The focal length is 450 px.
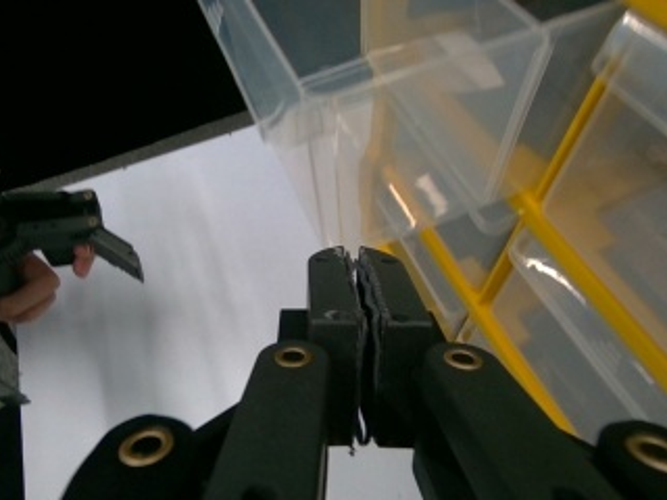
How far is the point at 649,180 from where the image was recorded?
14.2 cm

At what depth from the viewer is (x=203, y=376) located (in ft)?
1.22

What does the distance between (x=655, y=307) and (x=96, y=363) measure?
0.39 m

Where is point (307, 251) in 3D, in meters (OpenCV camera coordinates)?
(-0.026, 0.001, 0.437)

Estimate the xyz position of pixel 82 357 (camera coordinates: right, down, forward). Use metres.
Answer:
(-0.219, 0.094, 0.381)

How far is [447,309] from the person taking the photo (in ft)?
0.97

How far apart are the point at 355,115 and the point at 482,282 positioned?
174mm

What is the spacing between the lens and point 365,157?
0.431 ft

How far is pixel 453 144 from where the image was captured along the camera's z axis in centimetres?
14.4

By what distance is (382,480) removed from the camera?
0.33 m

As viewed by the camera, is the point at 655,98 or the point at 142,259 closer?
the point at 655,98

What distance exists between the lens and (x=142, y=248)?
1.443 ft

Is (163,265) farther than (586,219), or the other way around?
(163,265)

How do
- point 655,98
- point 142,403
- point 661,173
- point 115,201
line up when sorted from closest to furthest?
point 655,98 < point 661,173 < point 142,403 < point 115,201

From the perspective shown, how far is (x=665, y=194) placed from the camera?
0.457 feet

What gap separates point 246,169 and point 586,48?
402 millimetres

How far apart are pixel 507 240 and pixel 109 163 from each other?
50.38 inches

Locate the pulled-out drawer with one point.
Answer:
(386,115)
